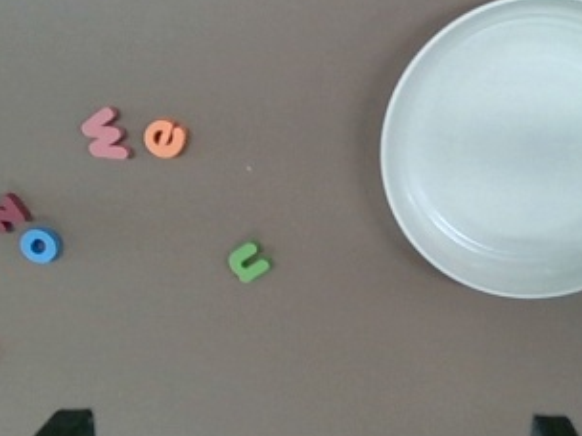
In this image, the depth of pixel <161, 27> is roughly 0.481 m.
Depth-wise, of pixel <194, 205> and pixel <422, 64>, the nearer is pixel <422, 64>.
The estimated depth of pixel <196, 77> from the camera is 0.489 m.
